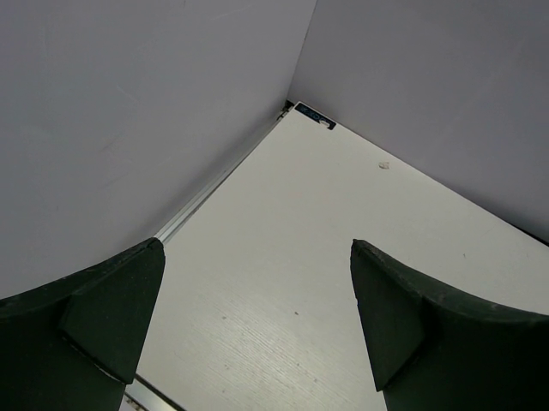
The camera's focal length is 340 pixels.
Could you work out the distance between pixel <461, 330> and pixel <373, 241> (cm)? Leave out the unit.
64.5
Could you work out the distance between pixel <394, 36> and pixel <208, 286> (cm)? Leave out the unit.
59.3
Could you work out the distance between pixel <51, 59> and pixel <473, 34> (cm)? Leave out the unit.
66.3
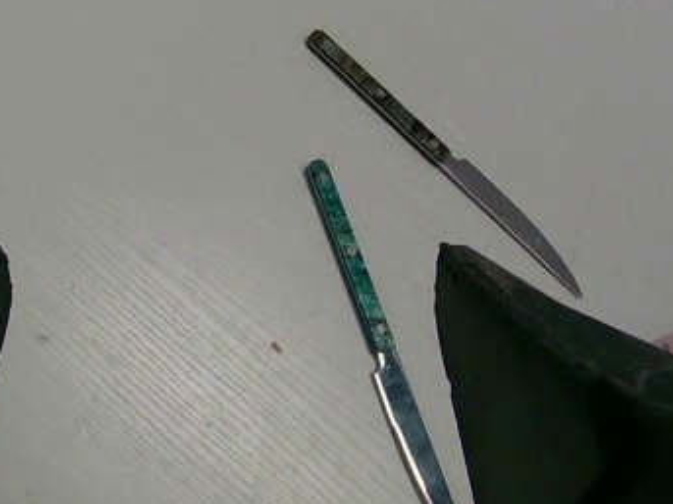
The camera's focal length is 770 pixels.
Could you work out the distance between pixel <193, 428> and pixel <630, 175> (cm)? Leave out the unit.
34.9
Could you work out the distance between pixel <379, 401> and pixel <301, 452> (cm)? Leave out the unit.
5.3
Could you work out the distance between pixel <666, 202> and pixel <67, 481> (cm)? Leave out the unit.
42.9
